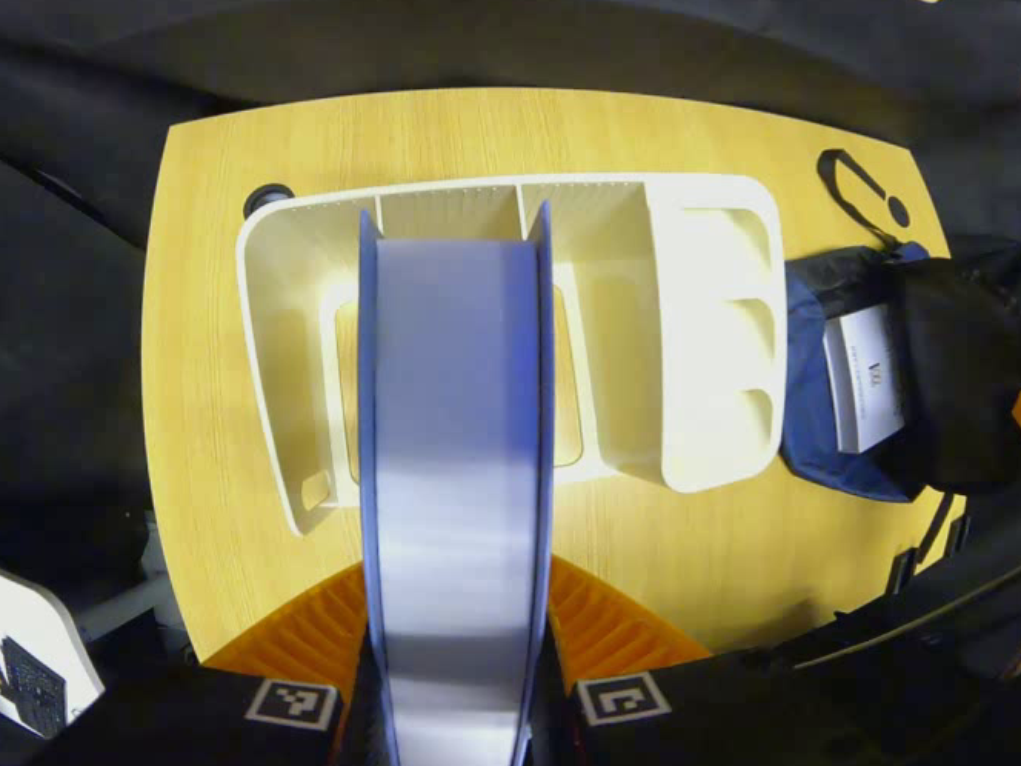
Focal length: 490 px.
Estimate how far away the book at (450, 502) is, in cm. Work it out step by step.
True size ≈ 4.2 cm
Endpoints: (360, 502), (551, 502)
Size in the image = 551 - 360 = 191 px
Distance from the camera = focal length · true size / size in the image = 490 · 4.2 / 191 = 10.8 cm
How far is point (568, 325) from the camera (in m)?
0.430
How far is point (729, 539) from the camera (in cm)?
42.2
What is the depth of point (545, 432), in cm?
10.3
